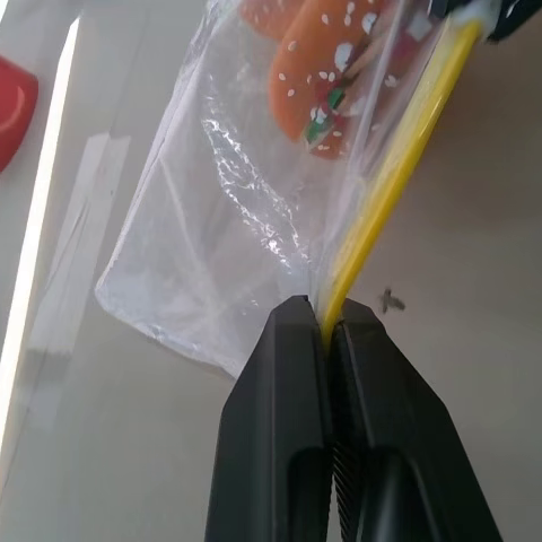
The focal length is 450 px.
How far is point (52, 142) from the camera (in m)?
0.359
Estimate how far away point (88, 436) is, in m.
0.216
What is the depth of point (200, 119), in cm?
17.6
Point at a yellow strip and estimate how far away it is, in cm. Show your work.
Pixel: (457, 40)
Endpoints: (319, 321), (465, 24)
Apparent span = sqrt((465 - 319)^2 + (321 - 24)^2) = 331 px
Real span ≈ 5.3 cm
Depth = focal length * real span / apparent span = 450 * 5.3 / 331 = 7.2 cm
